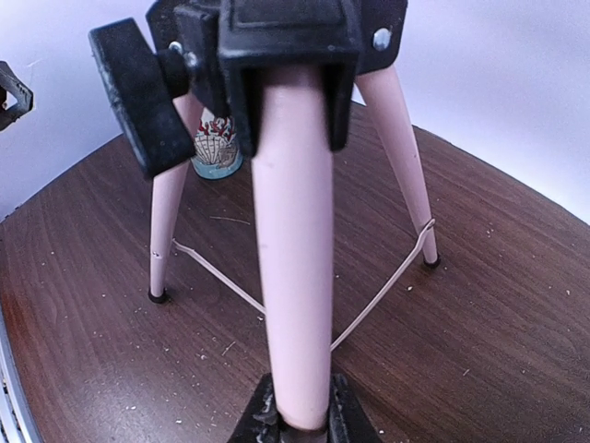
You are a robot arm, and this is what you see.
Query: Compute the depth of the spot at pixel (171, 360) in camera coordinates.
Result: 270 millimetres
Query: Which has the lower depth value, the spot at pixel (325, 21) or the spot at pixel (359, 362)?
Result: the spot at pixel (325, 21)
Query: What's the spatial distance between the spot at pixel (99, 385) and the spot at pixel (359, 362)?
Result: 267 millimetres
